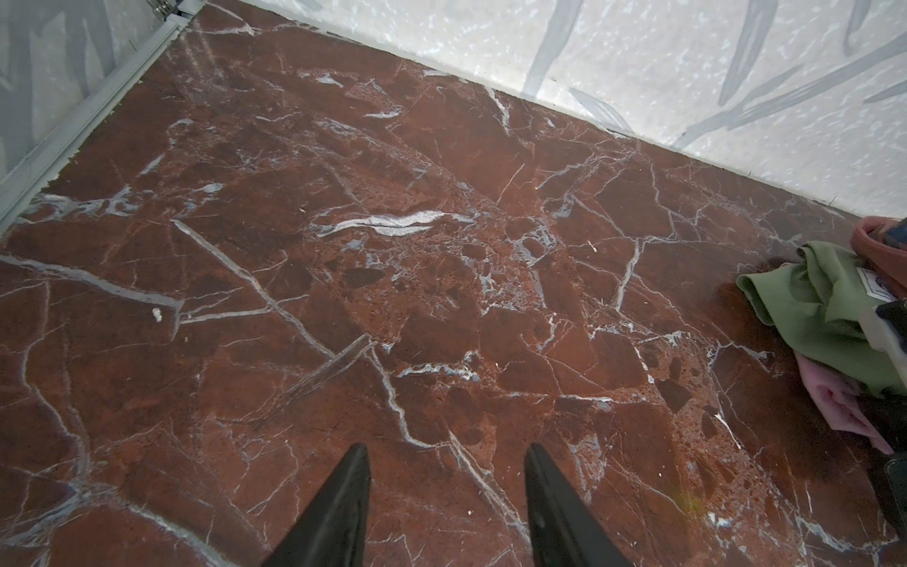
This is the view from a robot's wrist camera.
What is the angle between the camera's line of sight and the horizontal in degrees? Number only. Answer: 63
